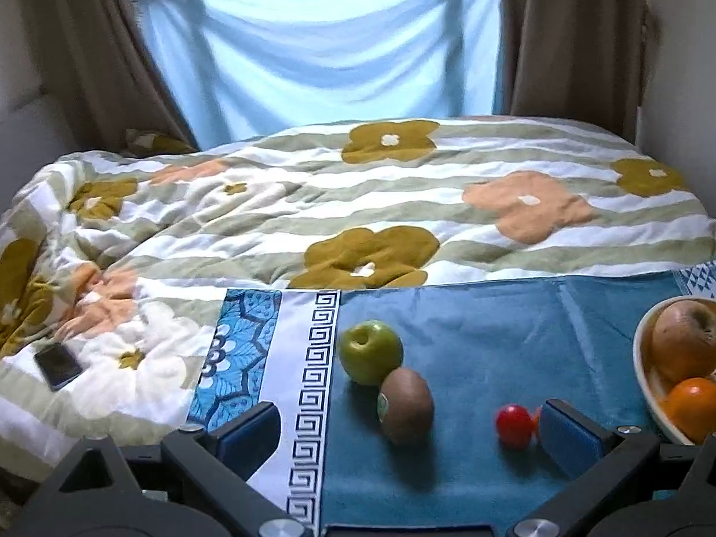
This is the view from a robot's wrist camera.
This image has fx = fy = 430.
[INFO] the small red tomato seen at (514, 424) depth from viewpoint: 30.9 cm.
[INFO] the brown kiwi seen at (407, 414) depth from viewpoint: 30.6 cm.
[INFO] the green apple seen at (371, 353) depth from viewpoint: 34.4 cm.
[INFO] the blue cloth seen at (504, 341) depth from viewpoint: 40.0 cm.
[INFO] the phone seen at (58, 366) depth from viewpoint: 63.1 cm.
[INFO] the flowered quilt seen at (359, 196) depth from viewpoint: 98.2 cm.
